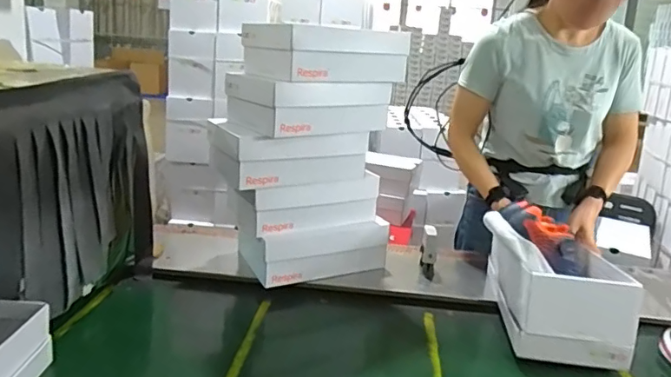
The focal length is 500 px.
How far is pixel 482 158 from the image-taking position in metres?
1.324

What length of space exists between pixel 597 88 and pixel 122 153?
1108mm

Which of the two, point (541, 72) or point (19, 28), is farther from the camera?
point (19, 28)

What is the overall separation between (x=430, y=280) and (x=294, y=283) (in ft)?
1.106

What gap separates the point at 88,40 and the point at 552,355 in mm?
2207

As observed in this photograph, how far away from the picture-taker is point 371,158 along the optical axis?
1.878 meters

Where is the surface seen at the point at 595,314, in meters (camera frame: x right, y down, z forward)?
(0.471, 0.225, 0.920)

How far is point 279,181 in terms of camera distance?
107.0 cm

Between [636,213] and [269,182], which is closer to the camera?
[269,182]

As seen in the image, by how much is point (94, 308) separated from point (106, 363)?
0.464 feet

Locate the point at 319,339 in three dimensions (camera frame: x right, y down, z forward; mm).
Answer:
(-38, 353, 1214)

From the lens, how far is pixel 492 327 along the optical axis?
1128 mm

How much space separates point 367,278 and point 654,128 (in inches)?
60.44

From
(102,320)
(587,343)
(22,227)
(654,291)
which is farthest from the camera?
(654,291)

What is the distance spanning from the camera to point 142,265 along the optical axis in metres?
1.172

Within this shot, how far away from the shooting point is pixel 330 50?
1023mm

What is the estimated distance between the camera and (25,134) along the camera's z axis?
77.5 cm

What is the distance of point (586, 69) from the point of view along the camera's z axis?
1.191 metres

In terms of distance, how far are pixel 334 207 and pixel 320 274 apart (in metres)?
0.157

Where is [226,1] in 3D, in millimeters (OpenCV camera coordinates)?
(-527, -905, 2332)

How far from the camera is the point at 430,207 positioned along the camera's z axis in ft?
7.977

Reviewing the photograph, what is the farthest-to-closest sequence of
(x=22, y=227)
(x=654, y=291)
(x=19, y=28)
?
(x=19, y=28) → (x=654, y=291) → (x=22, y=227)

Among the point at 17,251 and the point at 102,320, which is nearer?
the point at 17,251
